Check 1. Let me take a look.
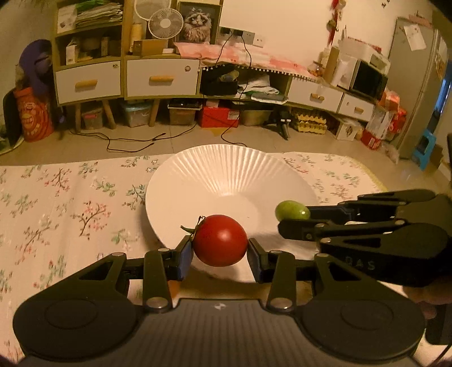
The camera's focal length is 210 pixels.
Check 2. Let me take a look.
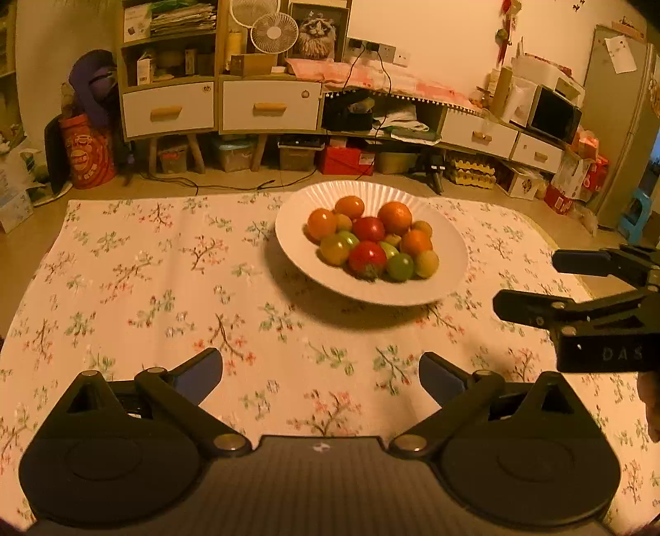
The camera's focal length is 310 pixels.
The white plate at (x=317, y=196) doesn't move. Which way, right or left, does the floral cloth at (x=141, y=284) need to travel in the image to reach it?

right

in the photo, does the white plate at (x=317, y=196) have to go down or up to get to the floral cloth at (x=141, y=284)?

down

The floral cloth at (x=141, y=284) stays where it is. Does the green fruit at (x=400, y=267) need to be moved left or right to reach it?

left

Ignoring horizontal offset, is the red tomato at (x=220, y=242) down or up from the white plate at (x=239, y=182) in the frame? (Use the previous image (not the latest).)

down

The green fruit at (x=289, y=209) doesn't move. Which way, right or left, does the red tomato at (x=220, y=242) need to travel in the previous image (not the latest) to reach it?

right

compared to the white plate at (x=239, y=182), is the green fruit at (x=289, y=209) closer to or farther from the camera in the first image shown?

closer

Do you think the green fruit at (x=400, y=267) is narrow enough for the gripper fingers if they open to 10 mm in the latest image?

no

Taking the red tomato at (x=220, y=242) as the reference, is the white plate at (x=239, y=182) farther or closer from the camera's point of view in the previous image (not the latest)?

farther

